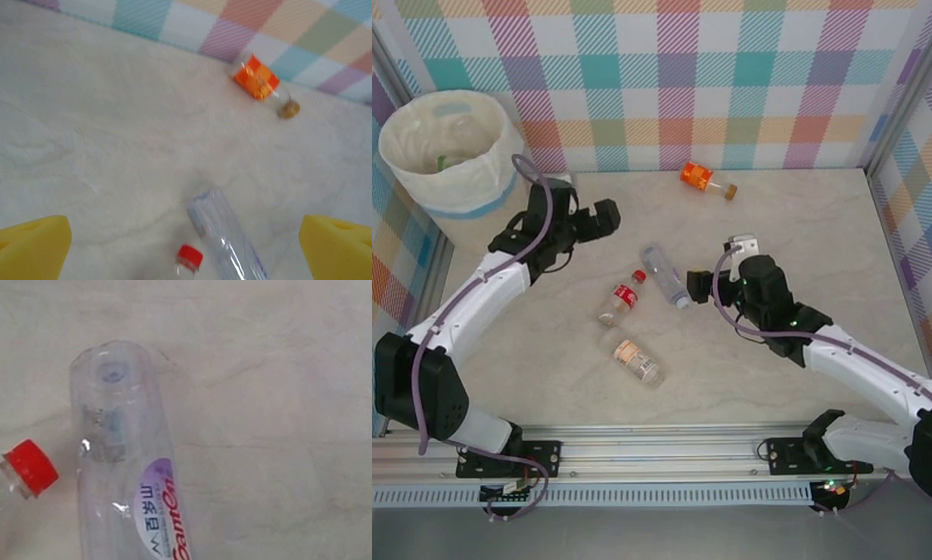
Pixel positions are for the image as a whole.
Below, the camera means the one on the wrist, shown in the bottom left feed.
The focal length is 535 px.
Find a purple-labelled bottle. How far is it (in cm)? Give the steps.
Position in the image: (133, 502)
Endpoints: (78, 513), (180, 503)
Apparent size = √((180 - 78)² + (513 - 503)²) = 102 px
True size ≈ 5.2 cm
Distance from the camera = focal length · true size / apparent size = 535 · 5.2 / 102 = 27.3 cm
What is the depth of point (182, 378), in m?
0.363
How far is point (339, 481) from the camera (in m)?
0.295
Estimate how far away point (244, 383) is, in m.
0.348
